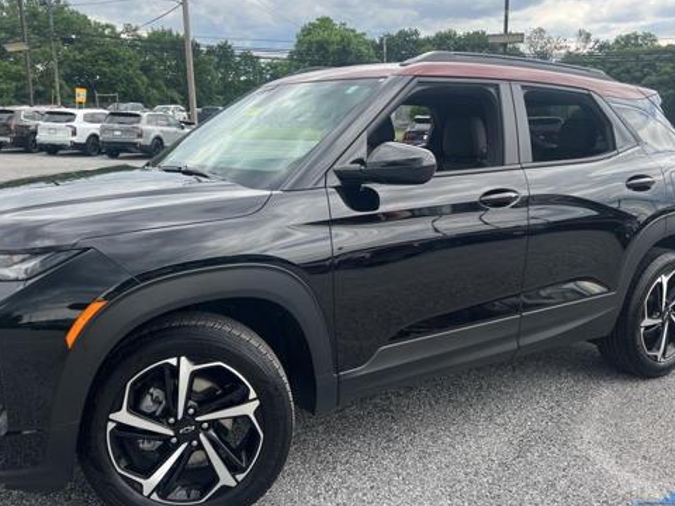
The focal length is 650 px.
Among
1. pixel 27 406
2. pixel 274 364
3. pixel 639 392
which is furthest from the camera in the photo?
pixel 639 392

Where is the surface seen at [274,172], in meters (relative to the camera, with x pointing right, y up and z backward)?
(-0.26, 0.34, -2.71)

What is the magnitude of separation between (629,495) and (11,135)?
25018mm

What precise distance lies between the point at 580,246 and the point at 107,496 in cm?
253

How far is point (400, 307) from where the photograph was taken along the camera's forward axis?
2.78 m

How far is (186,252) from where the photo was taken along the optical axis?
2.25m

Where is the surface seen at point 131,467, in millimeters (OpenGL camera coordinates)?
(-750, -779, -2344)

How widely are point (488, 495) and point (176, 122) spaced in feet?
72.0

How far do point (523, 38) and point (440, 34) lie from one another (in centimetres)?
4962

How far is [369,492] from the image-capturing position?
2711 millimetres

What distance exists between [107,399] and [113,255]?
19.8 inches

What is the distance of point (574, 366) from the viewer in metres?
4.20

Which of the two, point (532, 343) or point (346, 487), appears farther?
point (532, 343)

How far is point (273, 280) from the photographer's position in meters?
2.41

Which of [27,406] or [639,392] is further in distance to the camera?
[639,392]

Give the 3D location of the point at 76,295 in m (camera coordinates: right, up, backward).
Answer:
(-0.84, -0.14, -2.07)

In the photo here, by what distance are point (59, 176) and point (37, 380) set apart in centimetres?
137

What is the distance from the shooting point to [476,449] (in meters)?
3.09

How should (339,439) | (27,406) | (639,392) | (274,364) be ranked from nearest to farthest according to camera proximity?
(27,406) < (274,364) < (339,439) < (639,392)

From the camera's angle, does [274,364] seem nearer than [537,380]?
Yes

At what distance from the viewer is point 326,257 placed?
2.54 metres

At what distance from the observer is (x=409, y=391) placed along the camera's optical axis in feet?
12.2

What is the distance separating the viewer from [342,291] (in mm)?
2598
